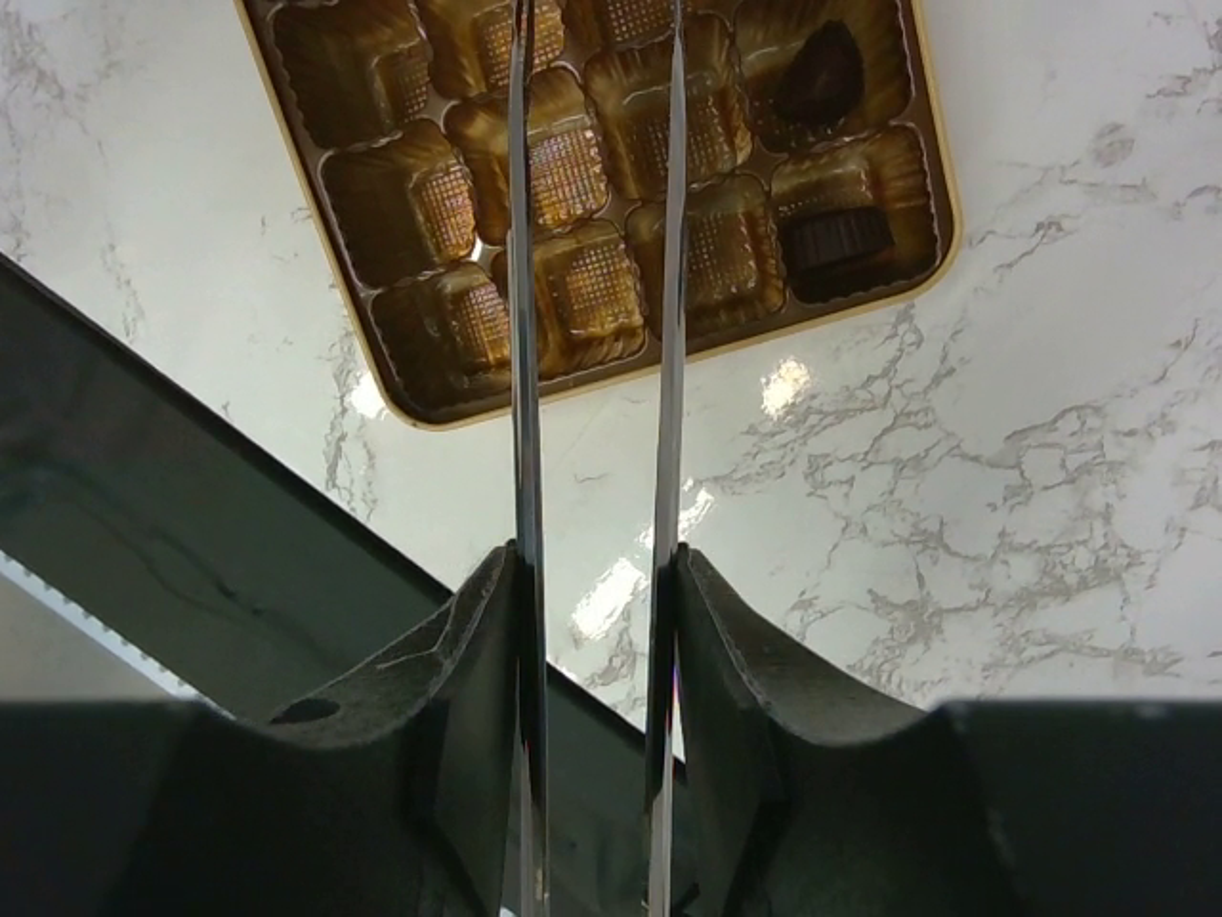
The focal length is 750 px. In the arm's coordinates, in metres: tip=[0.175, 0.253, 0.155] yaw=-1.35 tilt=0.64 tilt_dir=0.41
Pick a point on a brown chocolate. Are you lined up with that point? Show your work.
Brown chocolate: pixel (821, 86)
Going straight down, the gripper lands at: (655, 425)
Error right in the image ≈ 0.052 m
Error up in the image ≈ 0.110 m
Image right, in the arm's axes = (cos(yaw), sin(yaw)) = (cos(-1.35), sin(-1.35)) = (0.219, -0.976)
Image up, in the arm's axes = (-sin(yaw), cos(yaw)) = (0.976, 0.219)
Move = error right × image right + error up × image up = 0.052 × (0.219, -0.976) + 0.110 × (0.976, 0.219) = (0.119, -0.027) m
Goal = tip + move = (0.175, 0.253) + (0.119, -0.027) = (0.294, 0.226) m
Distance to move = √(0.119² + (-0.027)²) = 0.122 m
Lined up (within 0.02 m)? 0.122 ≥ 0.02, so no
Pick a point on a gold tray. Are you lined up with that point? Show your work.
Gold tray: pixel (384, 86)
Going straight down, the gripper lands at: (655, 425)
Error right in the image ≈ -0.089 m
Error up in the image ≈ 0.118 m
Image right, in the arm's axes = (cos(yaw), sin(yaw)) = (cos(-1.35), sin(-1.35)) = (0.219, -0.976)
Image up, in the arm's axes = (-sin(yaw), cos(yaw)) = (0.976, 0.219)
Move = error right × image right + error up × image up = -0.089 × (0.219, -0.976) + 0.118 × (0.976, 0.219) = (0.096, 0.113) m
Goal = tip + move = (0.175, 0.253) + (0.096, 0.113) = (0.271, 0.366) m
Distance to move = √(0.096² + 0.113²) = 0.148 m
Lined up (within 0.02 m)? 0.148 ≥ 0.02, so no
